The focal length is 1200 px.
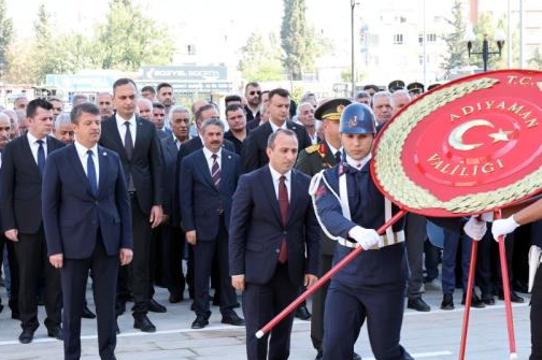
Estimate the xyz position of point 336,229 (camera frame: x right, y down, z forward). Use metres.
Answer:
(0.37, 0.28, 6.86)

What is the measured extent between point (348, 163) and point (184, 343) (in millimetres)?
3727

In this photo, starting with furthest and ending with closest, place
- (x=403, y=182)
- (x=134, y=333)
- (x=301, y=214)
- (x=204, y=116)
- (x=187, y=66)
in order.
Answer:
(x=187, y=66)
(x=204, y=116)
(x=134, y=333)
(x=301, y=214)
(x=403, y=182)

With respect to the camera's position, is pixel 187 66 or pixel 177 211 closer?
pixel 177 211

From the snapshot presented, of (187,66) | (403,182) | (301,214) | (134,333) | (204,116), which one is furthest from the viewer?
(187,66)

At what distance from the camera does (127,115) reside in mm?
11518

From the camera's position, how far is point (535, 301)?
640 cm

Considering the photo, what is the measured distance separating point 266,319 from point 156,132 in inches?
158

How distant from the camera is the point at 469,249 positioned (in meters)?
11.9

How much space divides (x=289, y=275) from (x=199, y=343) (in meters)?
2.32

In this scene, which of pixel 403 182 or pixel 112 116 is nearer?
pixel 403 182

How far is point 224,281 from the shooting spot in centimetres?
1134

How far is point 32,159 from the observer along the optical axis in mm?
10898

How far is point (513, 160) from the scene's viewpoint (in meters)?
6.40

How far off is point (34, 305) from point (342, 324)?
4434 millimetres

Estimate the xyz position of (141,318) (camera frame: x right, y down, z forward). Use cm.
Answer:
(-118, 127, 1102)

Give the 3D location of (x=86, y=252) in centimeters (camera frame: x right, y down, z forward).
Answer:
(-136, 53, 895)

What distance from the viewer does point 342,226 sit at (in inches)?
269

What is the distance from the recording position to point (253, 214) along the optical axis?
819cm

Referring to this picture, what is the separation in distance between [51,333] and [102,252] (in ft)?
6.09

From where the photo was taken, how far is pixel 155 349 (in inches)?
393

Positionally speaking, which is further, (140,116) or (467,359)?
(140,116)

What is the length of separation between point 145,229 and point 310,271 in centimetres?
373
